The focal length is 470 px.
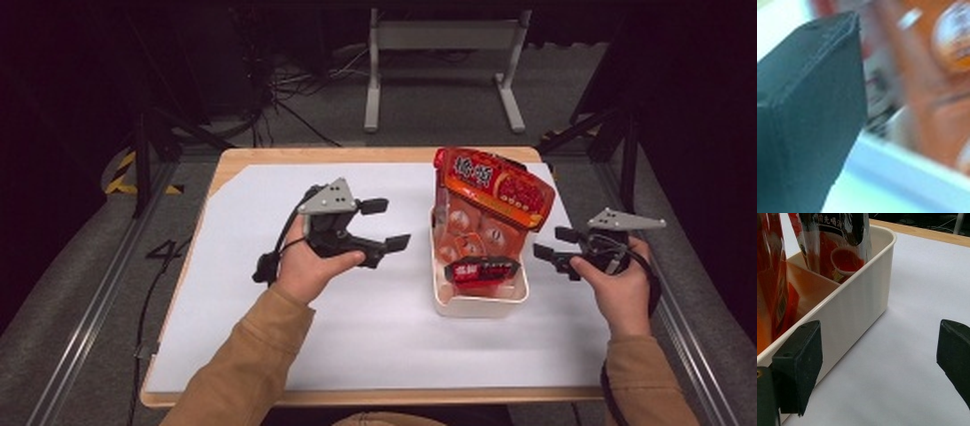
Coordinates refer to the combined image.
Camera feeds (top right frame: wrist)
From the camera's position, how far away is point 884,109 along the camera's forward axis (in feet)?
1.049

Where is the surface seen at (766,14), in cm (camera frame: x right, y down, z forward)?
(-9.1, -9.2, 50.5)

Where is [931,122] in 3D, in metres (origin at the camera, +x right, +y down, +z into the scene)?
(0.040, 0.010, 0.278)

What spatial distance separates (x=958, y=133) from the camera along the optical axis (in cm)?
27.8

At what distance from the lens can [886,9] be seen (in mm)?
247

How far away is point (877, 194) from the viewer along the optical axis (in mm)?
326

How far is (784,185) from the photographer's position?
0.081 m

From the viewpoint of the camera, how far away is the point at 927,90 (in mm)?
266

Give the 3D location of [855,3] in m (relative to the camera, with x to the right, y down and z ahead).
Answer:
(-0.003, -0.057, 0.266)

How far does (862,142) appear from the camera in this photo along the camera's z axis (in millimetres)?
299

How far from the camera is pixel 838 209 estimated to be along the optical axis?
0.321 meters

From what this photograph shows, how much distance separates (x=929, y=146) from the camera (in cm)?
28.6
